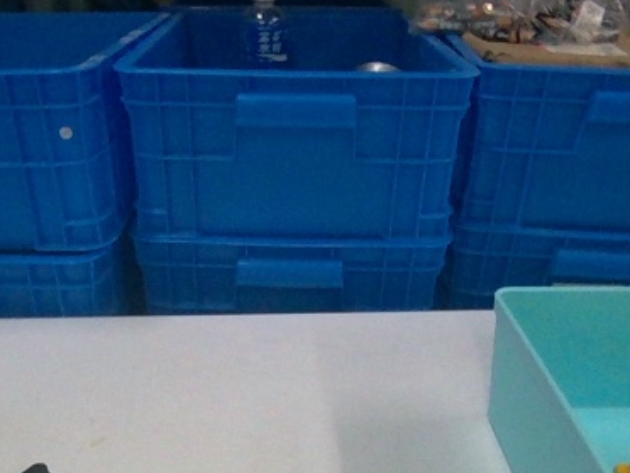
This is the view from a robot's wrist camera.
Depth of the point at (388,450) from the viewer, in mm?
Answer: 464 mm
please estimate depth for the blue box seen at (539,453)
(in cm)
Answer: 39.2 cm
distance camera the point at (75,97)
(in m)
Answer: 0.560 m
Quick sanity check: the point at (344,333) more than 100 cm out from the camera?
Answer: No
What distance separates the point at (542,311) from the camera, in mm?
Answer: 476 mm
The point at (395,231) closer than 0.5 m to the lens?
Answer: No
